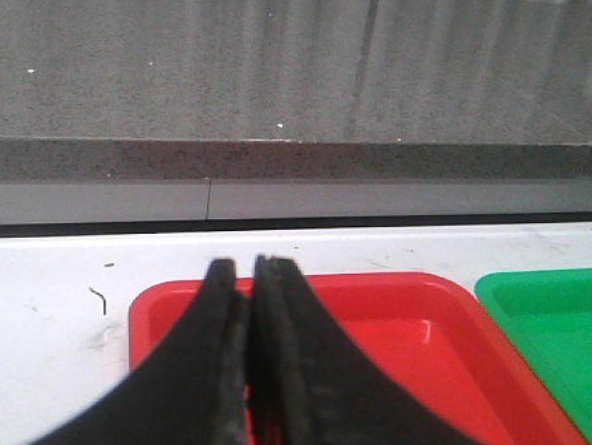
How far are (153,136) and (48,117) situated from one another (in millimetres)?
93

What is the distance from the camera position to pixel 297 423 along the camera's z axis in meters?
0.08

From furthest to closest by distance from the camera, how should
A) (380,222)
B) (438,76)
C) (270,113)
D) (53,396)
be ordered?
(438,76), (380,222), (270,113), (53,396)

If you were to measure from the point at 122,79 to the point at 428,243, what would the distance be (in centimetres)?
34.5

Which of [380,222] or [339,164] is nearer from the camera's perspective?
[339,164]

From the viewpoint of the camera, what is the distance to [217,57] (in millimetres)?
740

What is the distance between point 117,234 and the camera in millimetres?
589

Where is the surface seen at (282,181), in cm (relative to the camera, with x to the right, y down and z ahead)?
(-1.3, -3.8, 59.9)

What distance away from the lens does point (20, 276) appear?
510 mm

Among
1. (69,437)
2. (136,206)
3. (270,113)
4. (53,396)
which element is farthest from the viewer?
(270,113)

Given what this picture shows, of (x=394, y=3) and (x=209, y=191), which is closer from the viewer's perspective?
(x=209, y=191)

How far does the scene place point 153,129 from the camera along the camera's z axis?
54.9 cm

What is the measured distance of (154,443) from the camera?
0.215 feet

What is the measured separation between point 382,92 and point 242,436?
2.177 ft

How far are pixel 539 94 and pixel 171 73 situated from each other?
1.390ft

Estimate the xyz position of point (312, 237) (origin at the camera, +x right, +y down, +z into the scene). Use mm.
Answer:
(15, 14, 620)

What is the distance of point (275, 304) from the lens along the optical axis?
0.329ft

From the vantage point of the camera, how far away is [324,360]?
0.277 feet

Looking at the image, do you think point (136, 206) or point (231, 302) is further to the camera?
point (136, 206)

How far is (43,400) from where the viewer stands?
41.5cm

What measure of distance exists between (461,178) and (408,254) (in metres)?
0.09

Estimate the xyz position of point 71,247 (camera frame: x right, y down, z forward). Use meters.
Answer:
(-0.192, 0.022, 0.551)
